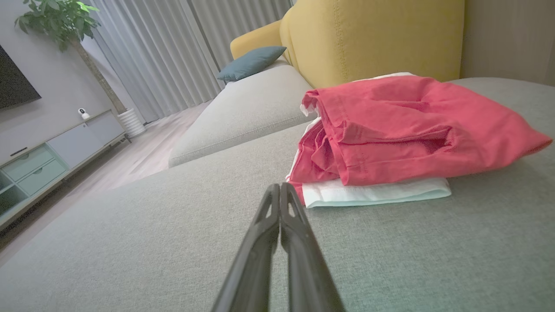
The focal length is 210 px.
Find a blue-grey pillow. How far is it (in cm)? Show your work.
Pixel: (251, 62)
Edge pixels: (218, 79), (284, 46)
Apparent size = √((284 − 218)² + (79 − 46)²) = 74 px
Real size ≈ 61.1 cm
Depth = focal length × real size ÷ apparent size = 210 × 61.1 ÷ 74 = 173.4 cm
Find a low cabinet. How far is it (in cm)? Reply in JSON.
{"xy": [52, 151], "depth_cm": 191.3}
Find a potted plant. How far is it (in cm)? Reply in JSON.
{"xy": [56, 19], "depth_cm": 233.1}
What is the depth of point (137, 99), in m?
3.716
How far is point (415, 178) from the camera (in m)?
0.194
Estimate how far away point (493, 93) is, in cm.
30.7
